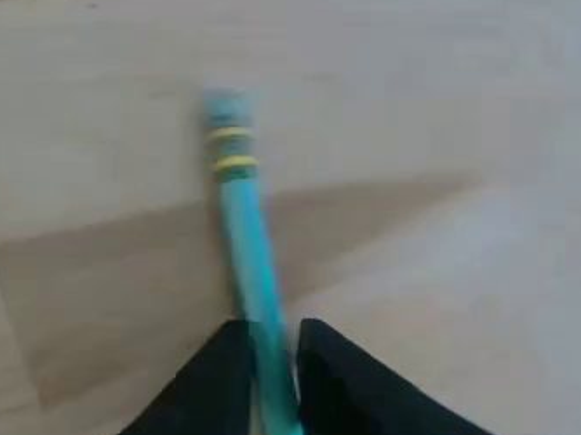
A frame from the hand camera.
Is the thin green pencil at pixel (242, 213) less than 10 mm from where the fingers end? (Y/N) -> N.
